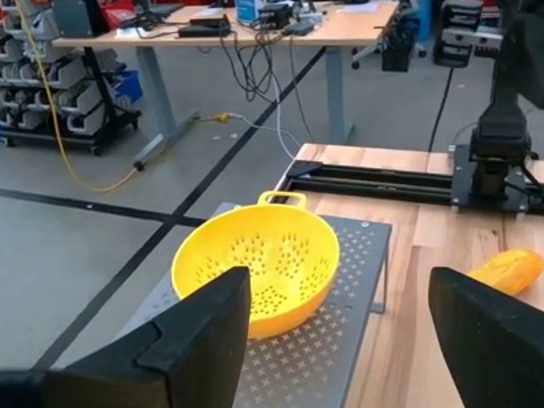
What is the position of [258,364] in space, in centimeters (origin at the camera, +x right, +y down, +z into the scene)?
(-1.2, 13.9, 37.3)

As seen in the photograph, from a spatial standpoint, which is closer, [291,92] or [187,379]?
[187,379]

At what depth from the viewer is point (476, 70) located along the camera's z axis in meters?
3.386

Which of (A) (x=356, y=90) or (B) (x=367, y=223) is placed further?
(A) (x=356, y=90)

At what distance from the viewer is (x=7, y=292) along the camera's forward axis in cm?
202.7

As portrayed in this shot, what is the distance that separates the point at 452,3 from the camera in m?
0.370

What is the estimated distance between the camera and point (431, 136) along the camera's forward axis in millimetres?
2622

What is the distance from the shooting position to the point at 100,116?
3.031 meters

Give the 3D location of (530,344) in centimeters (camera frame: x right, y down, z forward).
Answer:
(4.0, 2.2, 6.3)

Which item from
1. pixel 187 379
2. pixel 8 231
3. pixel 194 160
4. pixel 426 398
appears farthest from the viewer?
pixel 194 160

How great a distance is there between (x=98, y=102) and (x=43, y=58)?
1.374 feet

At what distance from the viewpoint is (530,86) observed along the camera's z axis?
30.7cm

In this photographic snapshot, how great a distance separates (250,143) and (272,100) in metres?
0.650

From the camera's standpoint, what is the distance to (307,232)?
43.1cm

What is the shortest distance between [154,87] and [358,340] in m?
2.769

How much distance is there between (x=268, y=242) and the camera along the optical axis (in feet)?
1.497

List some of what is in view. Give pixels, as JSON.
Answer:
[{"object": "bowl", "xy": [256, 271]}]

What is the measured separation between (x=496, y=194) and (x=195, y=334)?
753mm
